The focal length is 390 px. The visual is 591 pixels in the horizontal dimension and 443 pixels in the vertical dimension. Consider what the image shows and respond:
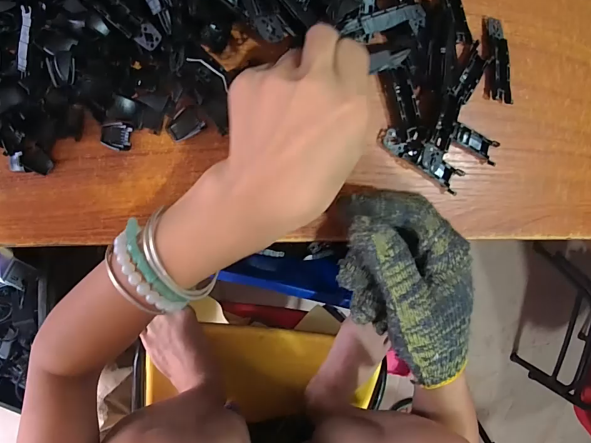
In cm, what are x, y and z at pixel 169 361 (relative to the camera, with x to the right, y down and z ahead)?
(-15.6, 18.2, 45.4)

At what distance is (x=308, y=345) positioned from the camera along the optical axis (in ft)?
1.661

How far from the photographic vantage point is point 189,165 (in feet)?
0.815

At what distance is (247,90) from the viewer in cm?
17.8

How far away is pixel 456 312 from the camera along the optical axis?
0.211 metres

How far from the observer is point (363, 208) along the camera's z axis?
0.231m

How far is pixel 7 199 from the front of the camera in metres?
0.235

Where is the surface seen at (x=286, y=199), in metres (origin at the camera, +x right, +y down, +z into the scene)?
(-0.005, -0.011, 0.191)

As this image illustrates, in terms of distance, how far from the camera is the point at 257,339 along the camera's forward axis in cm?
49.4

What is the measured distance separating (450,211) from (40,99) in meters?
0.304

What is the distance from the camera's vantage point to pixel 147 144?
0.794ft

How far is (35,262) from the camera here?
0.510 m

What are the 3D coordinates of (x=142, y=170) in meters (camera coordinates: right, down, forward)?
(-0.102, -0.036, 0.245)
